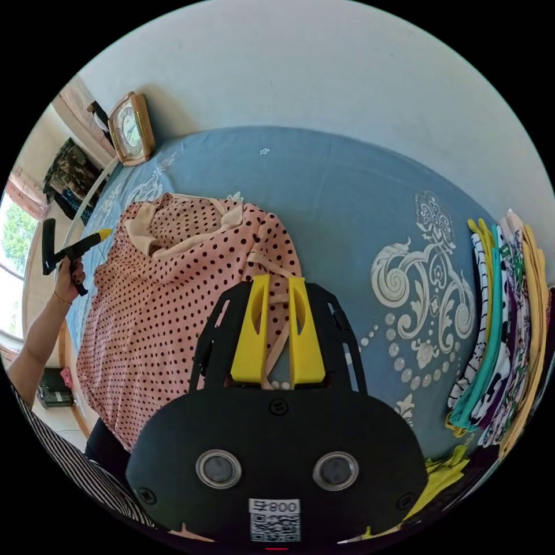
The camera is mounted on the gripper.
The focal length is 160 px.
Of point column 143, row 240 and point column 250, row 222, the one nearer the lens is point column 250, row 222.
The actual distance between point column 250, row 176 and point column 250, row 222 is close to 13.9cm.
The distance separating point column 325, row 353 and point column 143, row 240 is roughly 35.8cm.
Measured from the camera, the closer of point column 313, row 329 and point column 179, row 369 is point column 313, row 329.
Point column 224, row 198 lies at roughly 25.8cm from the camera.
